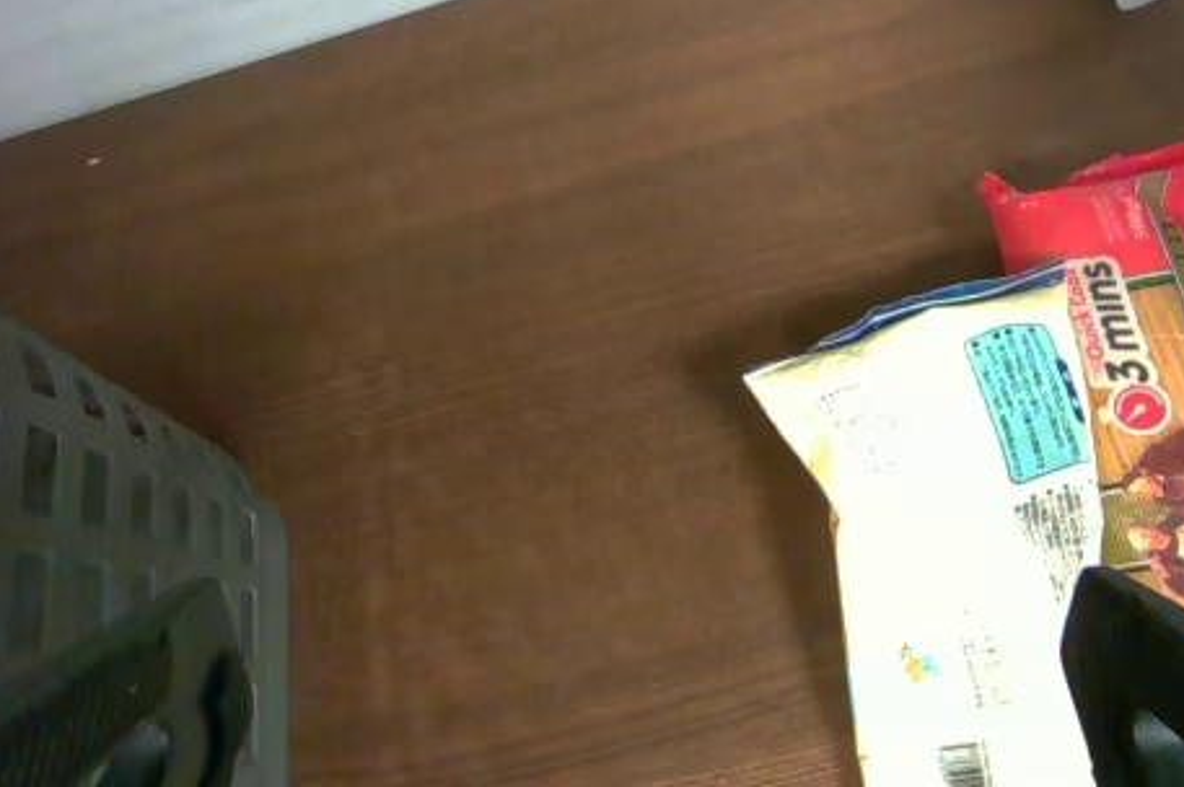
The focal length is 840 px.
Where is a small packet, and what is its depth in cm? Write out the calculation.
Location: (926, 410)
Edge pixels: (837, 568), (1099, 519)
Span in the image = sqrt((1099 - 837)^2 + (568 - 519)^2) = 267 px
Real span: about 9.6 cm
Distance = focal length * real span / span in the image = 840 * 9.6 / 267 = 30.2 cm
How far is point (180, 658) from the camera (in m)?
0.085
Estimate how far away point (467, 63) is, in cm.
48.4
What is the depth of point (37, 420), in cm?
23.6
